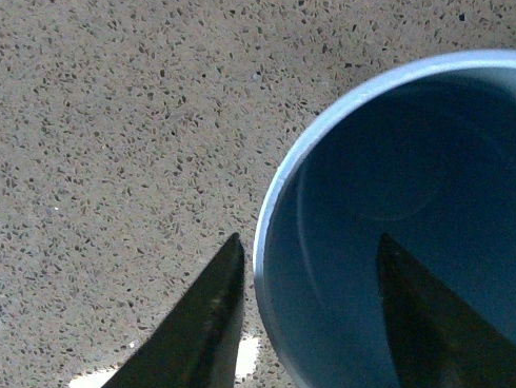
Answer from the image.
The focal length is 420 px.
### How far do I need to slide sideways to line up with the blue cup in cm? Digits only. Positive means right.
5.2

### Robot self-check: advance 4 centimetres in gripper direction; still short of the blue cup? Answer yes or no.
Yes

